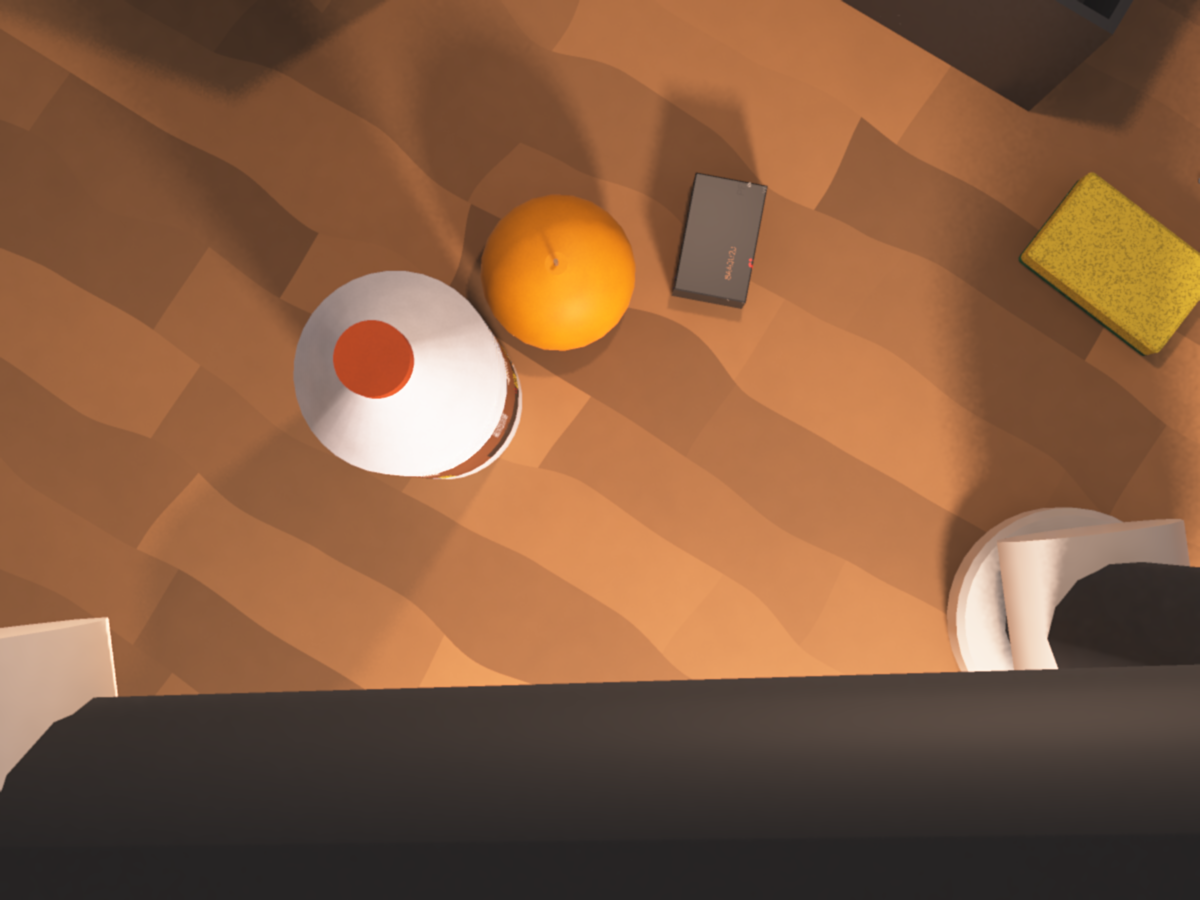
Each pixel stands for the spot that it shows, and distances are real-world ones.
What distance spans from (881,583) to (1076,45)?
309 mm

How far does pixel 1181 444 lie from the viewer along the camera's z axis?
1.014m

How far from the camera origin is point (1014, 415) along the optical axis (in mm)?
1015

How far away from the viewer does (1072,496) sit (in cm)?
101.3

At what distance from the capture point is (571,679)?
101.2 cm

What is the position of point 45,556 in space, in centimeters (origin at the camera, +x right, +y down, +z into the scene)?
(-31.0, 6.0, 101.5)

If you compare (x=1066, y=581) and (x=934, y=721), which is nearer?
(x=934, y=721)

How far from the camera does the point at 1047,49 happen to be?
914mm

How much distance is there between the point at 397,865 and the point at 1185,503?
0.731 m

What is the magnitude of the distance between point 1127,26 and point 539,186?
34.2 centimetres

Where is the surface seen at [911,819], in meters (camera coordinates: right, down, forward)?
(0.062, 0.074, 0.364)

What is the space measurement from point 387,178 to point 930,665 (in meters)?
0.408

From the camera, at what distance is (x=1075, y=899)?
356 millimetres

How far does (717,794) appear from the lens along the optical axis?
0.374 m

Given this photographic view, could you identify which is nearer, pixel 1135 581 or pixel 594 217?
pixel 1135 581

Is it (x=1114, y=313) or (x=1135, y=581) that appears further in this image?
(x=1114, y=313)

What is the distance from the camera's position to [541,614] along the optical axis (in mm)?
1013
